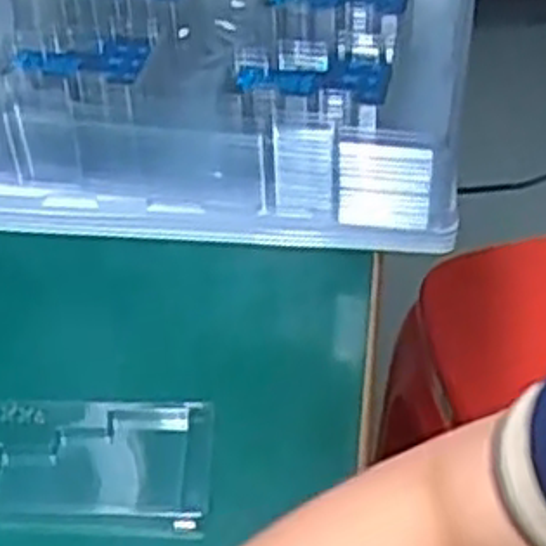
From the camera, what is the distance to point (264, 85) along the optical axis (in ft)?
2.138

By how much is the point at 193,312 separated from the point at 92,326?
6.3cm

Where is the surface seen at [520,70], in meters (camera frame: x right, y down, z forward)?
(0.427, -0.351, 1.836)

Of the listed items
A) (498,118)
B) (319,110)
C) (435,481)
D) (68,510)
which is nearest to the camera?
(435,481)

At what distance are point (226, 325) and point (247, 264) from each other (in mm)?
41

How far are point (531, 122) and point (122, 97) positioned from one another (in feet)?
4.365

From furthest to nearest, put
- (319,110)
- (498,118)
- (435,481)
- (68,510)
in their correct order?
1. (498,118)
2. (319,110)
3. (68,510)
4. (435,481)

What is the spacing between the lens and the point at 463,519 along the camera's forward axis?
1.343 ft

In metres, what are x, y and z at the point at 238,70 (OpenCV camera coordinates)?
(-0.022, -0.126, 0.651)

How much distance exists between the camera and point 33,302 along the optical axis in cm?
66.1

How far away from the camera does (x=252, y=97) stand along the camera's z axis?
0.621 m

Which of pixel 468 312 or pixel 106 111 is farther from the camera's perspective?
pixel 468 312

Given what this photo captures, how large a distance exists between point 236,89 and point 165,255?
0.384ft

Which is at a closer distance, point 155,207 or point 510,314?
point 155,207

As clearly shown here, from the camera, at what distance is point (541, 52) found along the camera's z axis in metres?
1.863

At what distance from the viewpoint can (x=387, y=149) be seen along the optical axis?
0.600 meters

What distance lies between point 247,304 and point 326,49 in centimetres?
16.7

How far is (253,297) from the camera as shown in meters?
0.657

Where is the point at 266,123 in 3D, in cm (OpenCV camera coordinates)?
(-0.4, -8.5, 60.1)

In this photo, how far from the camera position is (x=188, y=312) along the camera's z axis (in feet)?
2.134

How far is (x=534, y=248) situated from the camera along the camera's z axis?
0.999 metres

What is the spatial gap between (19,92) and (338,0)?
220mm

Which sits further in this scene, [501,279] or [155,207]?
[501,279]
